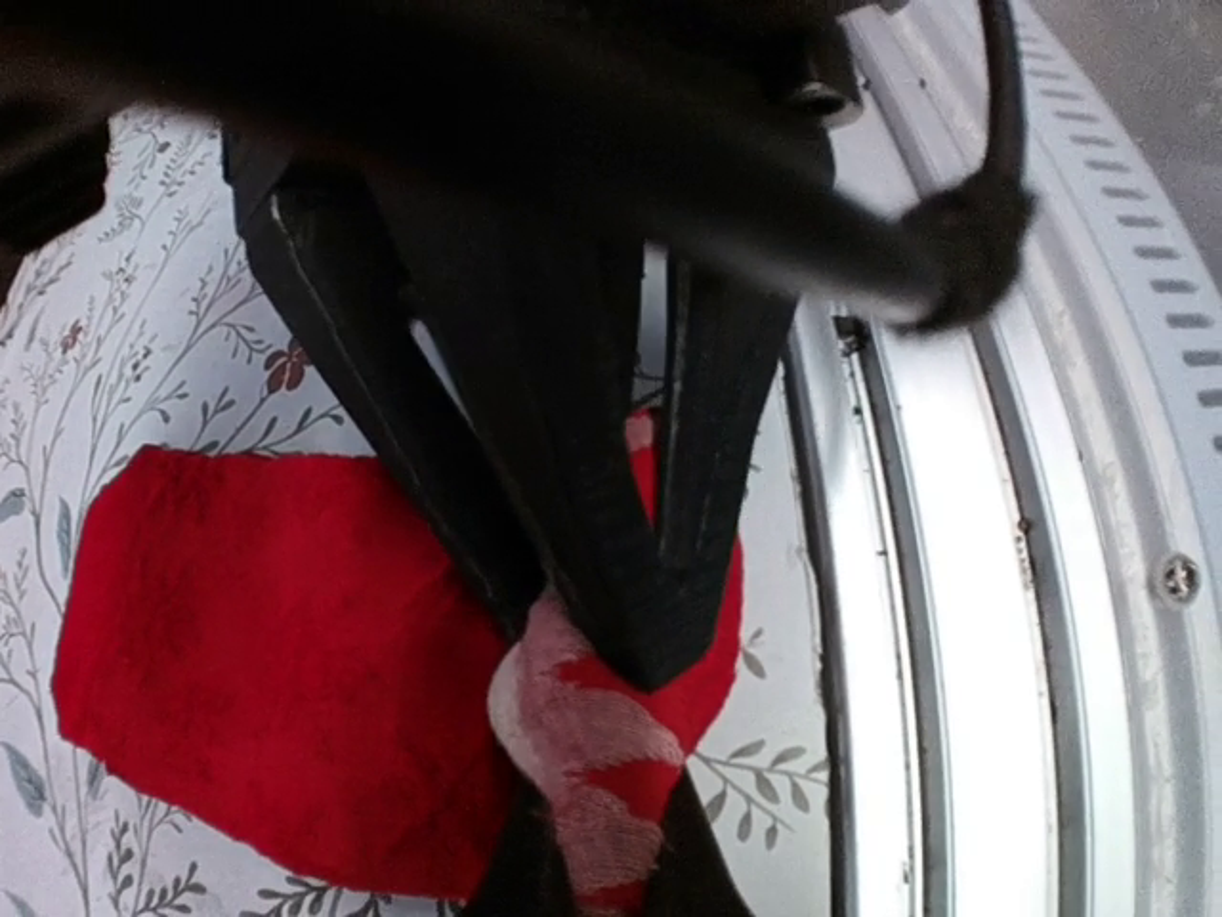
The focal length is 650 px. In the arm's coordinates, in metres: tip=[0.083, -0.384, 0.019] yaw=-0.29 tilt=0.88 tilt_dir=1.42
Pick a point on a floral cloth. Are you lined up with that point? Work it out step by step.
Floral cloth: pixel (142, 335)
Spot straight below the gripper: (607, 778)
Offset right in the image ≈ -0.156 m
Offset up in the image ≈ 0.114 m
Image right, in the arm's axes = (cos(yaw), sin(yaw)) = (cos(-0.29), sin(-0.29)) = (0.958, -0.286)
Image up, in the arm's axes = (-sin(yaw), cos(yaw)) = (0.286, 0.958)
Move = offset right * image right + offset up * image up = -0.156 * (0.958, -0.286) + 0.114 * (0.286, 0.958) = (-0.117, 0.154) m
New position = tip + move = (0.083, -0.384) + (-0.117, 0.154) = (-0.034, -0.230) m
Length of the move = sqrt((-0.117)^2 + 0.154^2) = 0.193 m
Lined up (within 0.02 m)? 0.193 >= 0.02, so no
